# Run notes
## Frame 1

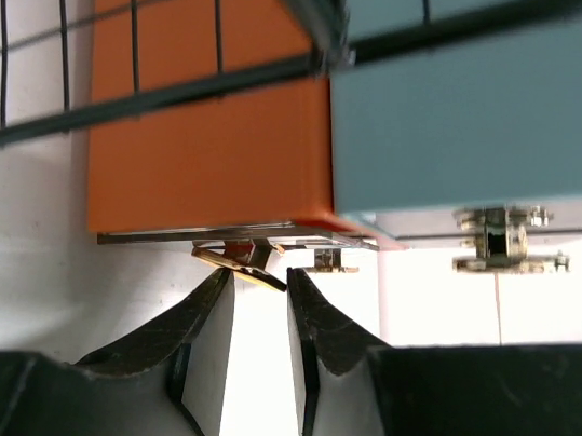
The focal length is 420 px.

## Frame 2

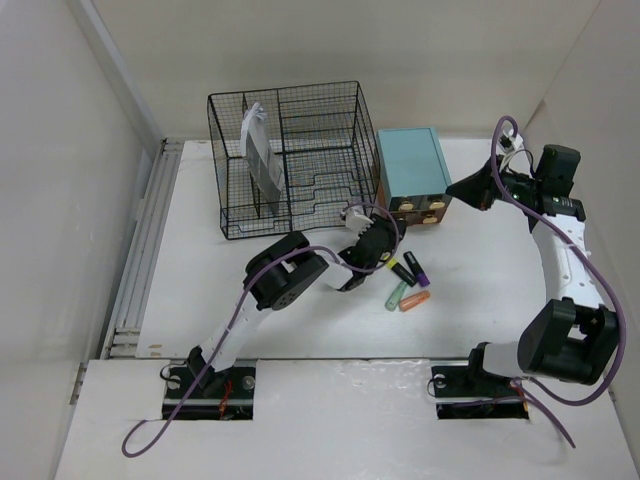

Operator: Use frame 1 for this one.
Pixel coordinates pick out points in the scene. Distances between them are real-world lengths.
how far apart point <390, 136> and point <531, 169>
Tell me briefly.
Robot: Straight-line distance, point <390, 136> to point <531, 169>: 26 millimeters.
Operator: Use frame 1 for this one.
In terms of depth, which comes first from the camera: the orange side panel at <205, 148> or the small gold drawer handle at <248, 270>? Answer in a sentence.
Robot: For the orange side panel at <205, 148> versus the small gold drawer handle at <248, 270>, closer to the camera is the orange side panel.
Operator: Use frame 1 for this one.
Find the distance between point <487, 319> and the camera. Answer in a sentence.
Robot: By my estimate, point <487, 319> is 514 millimeters from the camera.
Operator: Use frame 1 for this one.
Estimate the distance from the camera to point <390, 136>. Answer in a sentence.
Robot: The distance from the camera to point <390, 136> is 87 millimeters.
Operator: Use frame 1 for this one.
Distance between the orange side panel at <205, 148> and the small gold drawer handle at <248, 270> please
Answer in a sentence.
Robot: Going straight from the orange side panel at <205, 148> to the small gold drawer handle at <248, 270> covers 49 millimeters.
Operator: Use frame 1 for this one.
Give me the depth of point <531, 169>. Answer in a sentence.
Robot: Point <531, 169> has a depth from the camera of 77 millimeters.
